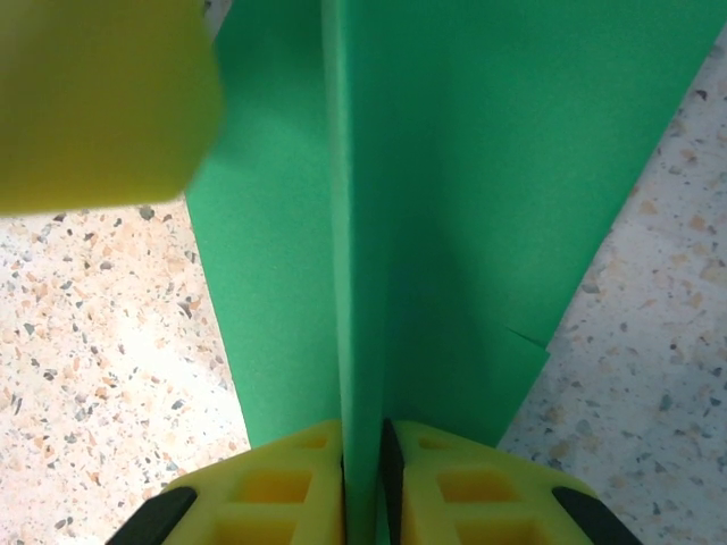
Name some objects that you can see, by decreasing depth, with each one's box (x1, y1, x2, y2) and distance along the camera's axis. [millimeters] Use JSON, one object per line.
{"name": "green paper sheet", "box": [189, 0, 727, 545], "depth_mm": 92}
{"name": "yellow block", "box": [0, 0, 222, 215], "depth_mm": 39}

